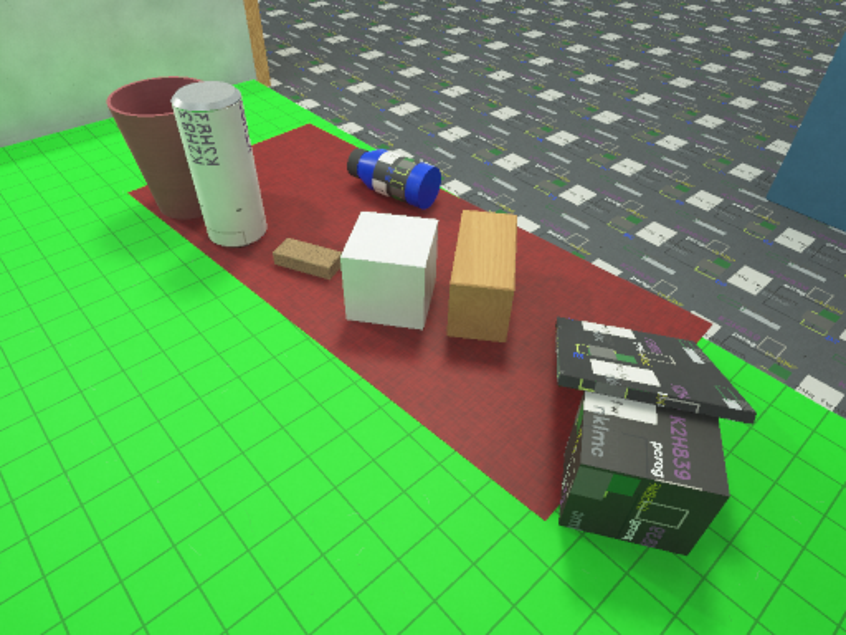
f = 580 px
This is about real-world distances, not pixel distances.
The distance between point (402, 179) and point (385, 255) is 6.5 in.
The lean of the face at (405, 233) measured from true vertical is 90 deg.
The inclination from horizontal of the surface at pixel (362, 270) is 90 deg.
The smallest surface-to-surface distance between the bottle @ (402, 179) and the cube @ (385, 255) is 3.8 in.
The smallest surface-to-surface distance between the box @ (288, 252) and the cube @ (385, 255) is 0.9 in.
